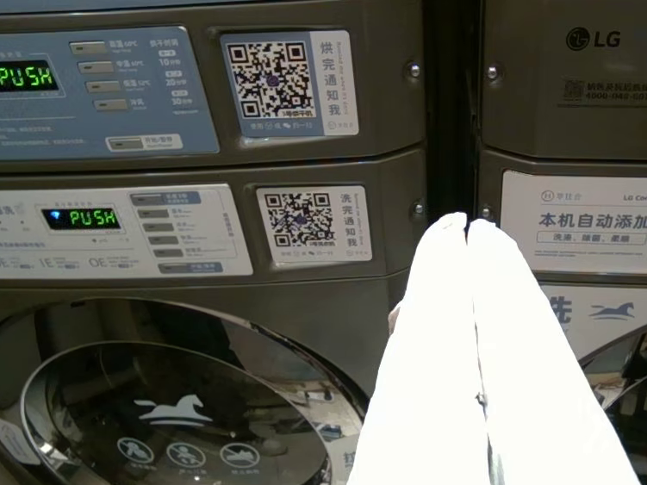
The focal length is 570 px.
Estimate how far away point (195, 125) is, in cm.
48.1
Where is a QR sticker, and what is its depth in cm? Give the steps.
Position in the image: (270, 63)
Edges: (266, 41), (276, 117)
Size in pixels = √((276 − 266)² + (117 − 41)²) = 77 px
True size ≈ 6.1 cm
Distance = focal length × true size ÷ size in pixels = 570 × 6.1 ÷ 77 = 45.2 cm
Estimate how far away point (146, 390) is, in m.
0.739
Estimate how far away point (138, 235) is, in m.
0.558
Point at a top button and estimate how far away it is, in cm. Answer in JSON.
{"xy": [82, 48], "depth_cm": 44.3}
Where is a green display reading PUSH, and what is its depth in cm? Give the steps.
Position in the image: (63, 218)
Edges: (46, 219), (116, 218)
Size in pixels = √((116 − 46)² + (219 − 218)²) = 70 px
True size ≈ 7.1 cm
Distance = focal length × true size ÷ size in pixels = 570 × 7.1 ÷ 70 = 57.8 cm
